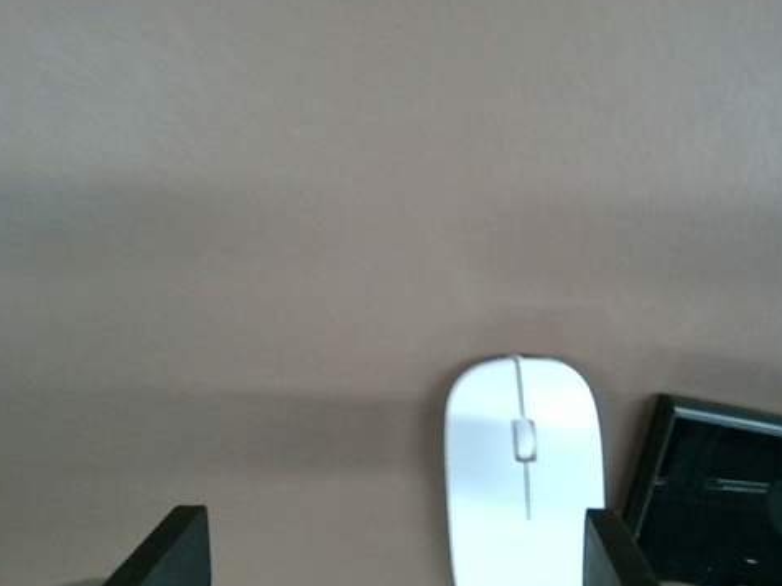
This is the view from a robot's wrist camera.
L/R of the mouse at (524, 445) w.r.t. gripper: Right.
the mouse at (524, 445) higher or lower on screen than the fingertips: Higher.
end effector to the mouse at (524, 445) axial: 7 centimeters.
